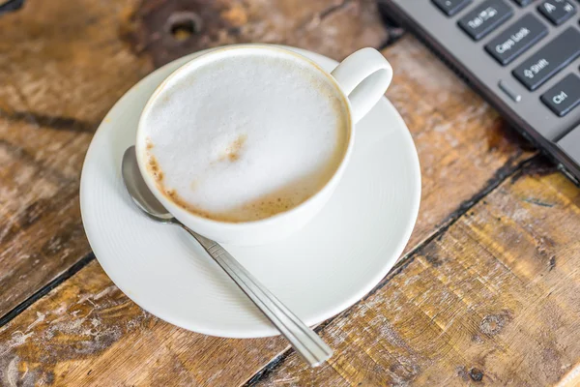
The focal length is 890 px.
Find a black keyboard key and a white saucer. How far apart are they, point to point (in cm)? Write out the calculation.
Black keyboard key: at (516, 39), depth ≈ 42.6 cm
White saucer: at (283, 265), depth ≈ 37.5 cm
Difference across the image ≈ 15.3 cm
Depth difference = 42.6 − 37.5 = 5.1 cm
Straight-line distance = √(difference across the image² + depth difference²) = √(15.3² + 5.1²) = 16.1 cm
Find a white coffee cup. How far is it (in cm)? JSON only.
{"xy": [360, 99], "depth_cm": 38.1}
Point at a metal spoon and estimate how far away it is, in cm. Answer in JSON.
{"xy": [231, 268], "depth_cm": 36.8}
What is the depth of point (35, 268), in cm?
40.5
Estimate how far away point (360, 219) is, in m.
0.38
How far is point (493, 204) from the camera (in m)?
0.41
